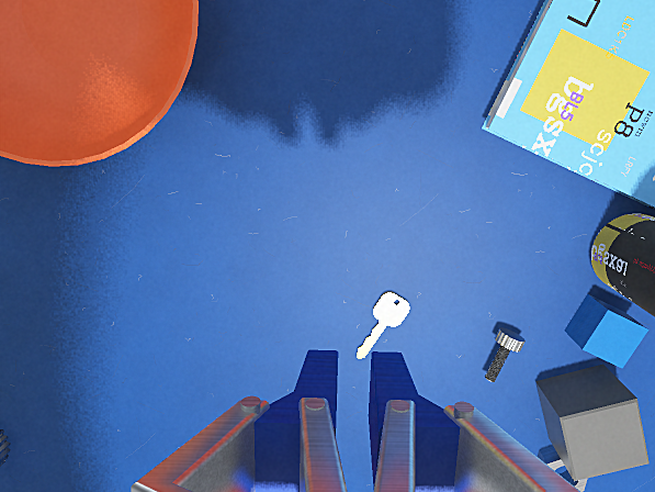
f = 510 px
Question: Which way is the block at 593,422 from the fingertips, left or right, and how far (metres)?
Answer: Centering the tool tip on the block at 593,422 calls for a sideways translation of 0.155 m right.

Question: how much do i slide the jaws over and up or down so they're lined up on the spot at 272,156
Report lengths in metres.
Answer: The sideways and vertical offset from the gripper's axis to the spot at 272,156 is 0.051 m left and 0.049 m up.

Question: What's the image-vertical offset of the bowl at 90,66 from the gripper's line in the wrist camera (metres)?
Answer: In the eye-in-hand camera, the up/down gap between the gripper's aim and the bowl at 90,66 is 0.106 m up.

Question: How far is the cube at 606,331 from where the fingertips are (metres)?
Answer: Measured at the fingertips, my distance to the cube at 606,331 is 0.241 m.

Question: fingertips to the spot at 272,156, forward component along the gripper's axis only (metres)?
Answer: The approach-axis offset between the TCP and the spot at 272,156 is 0.203 m.

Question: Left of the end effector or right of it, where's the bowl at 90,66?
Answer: The bowl at 90,66 lies to the gripper's left.

